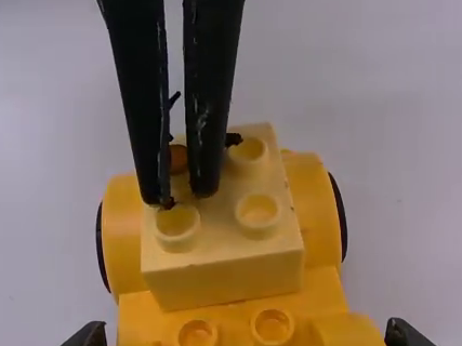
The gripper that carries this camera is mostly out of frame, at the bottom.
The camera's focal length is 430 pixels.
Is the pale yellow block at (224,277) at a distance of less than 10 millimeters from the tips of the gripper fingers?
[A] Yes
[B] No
B

